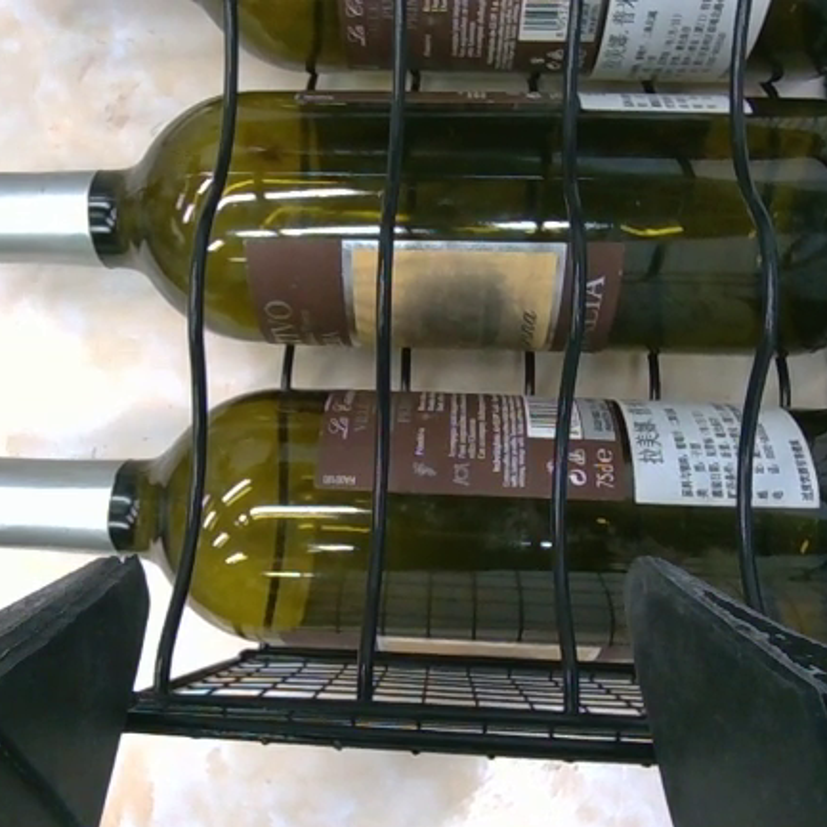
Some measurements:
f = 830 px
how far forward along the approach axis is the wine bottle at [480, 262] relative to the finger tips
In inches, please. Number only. 4.1
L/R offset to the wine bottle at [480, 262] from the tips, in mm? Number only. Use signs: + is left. -26
